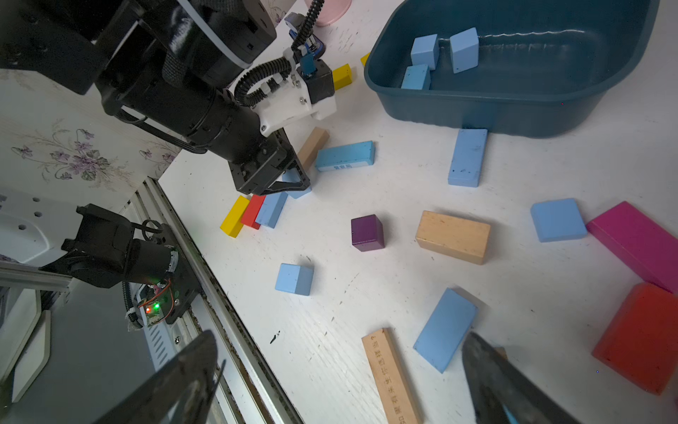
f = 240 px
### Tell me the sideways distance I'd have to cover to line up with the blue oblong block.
9.2 centimeters to the right

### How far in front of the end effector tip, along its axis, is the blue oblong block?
8.2 centimeters

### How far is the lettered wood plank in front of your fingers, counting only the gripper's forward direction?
6.6 centimeters

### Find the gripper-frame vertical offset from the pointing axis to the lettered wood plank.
13.2 centimeters down

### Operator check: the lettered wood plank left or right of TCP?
right

